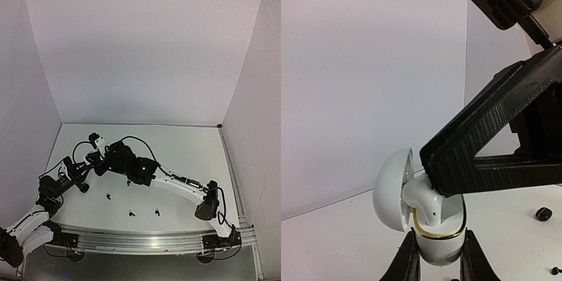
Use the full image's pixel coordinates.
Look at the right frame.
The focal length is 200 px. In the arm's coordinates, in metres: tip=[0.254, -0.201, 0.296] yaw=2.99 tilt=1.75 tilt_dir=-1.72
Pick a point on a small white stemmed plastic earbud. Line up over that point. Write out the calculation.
Small white stemmed plastic earbud: pixel (426, 206)
Where the gripper would land: (440, 239)
Error right in the image ≈ -0.006 m
Error up in the image ≈ -0.015 m, after correcting for the viewing angle (in raw pixels, the point is above the landing spot)
Image right, in the arm's axes = (cos(yaw), sin(yaw)) = (cos(2.99), sin(2.99)) = (-0.989, 0.151)
Image up, in the arm's axes = (-sin(yaw), cos(yaw)) = (-0.151, -0.989)
Move = error right · image right + error up · image up = -0.006 · (-0.989, 0.151) + (-0.015) · (-0.151, -0.989) = (0.008, 0.014) m
New position = tip + move = (0.254, -0.201) + (0.008, 0.014) = (0.262, -0.187) m
Length of the move = √(0.008² + 0.014²) = 0.016 m
Lined up before moving (within 0.02 m)? 0.016 < 0.02, so yes
